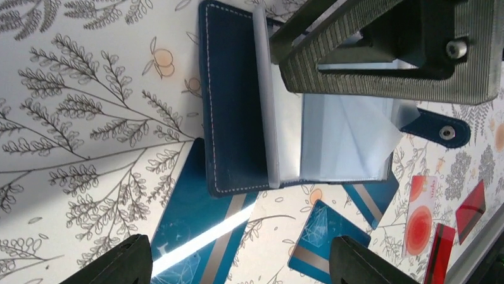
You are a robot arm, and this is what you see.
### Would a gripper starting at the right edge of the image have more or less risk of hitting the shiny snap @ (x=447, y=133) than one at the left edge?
more

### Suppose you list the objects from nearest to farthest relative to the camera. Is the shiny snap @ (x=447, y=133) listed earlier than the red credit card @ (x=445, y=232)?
yes

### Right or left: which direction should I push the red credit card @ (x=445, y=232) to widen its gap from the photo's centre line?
right

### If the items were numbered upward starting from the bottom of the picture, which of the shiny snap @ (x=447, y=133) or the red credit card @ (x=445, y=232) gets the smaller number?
the red credit card

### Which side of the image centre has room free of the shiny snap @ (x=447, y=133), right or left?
left

